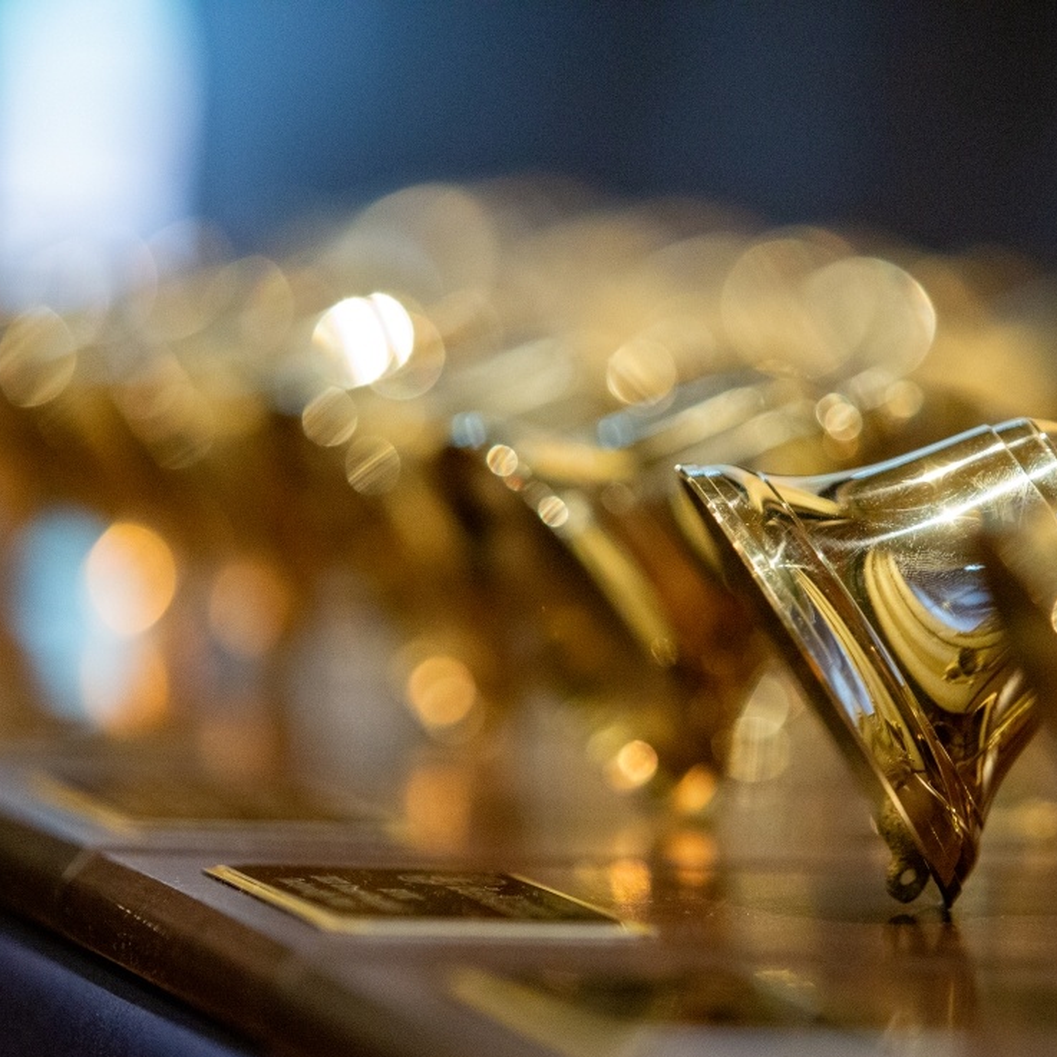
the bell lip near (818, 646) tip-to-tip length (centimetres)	8.3
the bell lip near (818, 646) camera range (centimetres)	67.2
